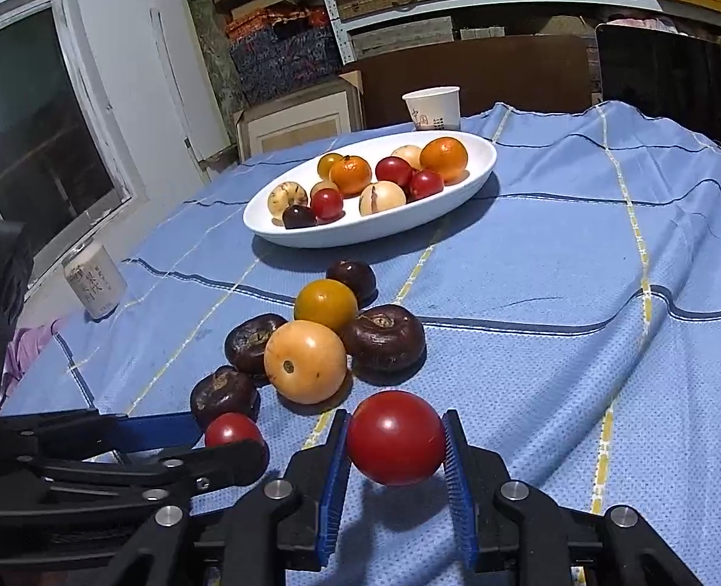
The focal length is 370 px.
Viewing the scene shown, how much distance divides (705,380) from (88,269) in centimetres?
55.0

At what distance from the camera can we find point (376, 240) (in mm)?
303

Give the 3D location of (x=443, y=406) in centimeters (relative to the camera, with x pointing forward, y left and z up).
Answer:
(16.4, -3.8, -5.3)

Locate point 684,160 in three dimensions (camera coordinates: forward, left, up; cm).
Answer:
(28.1, -36.3, 16.8)

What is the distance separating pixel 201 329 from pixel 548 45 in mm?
1281

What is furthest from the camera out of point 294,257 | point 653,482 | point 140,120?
point 140,120

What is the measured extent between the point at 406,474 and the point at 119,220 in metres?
1.547

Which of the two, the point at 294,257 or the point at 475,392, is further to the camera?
the point at 294,257

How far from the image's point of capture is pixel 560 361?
16.0 cm

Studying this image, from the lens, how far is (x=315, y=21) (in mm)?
1288

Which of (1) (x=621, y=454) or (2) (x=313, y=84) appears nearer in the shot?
(1) (x=621, y=454)

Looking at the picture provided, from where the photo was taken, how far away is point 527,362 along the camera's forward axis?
16.8 centimetres

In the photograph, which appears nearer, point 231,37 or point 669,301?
point 669,301

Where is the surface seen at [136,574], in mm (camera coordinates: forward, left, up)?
(45, 46, -52)

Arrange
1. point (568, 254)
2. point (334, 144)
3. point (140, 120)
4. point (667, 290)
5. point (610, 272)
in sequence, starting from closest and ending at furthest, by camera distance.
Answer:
point (667, 290)
point (610, 272)
point (568, 254)
point (334, 144)
point (140, 120)

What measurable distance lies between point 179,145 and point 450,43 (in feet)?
3.815

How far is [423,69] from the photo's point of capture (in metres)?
1.143

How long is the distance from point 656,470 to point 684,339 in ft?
0.267

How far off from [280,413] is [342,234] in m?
0.137

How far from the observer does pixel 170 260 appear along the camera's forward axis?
17.08 inches

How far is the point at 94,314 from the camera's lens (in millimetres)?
378

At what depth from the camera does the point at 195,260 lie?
39.9 centimetres

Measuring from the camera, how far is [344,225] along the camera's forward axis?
0.259 meters
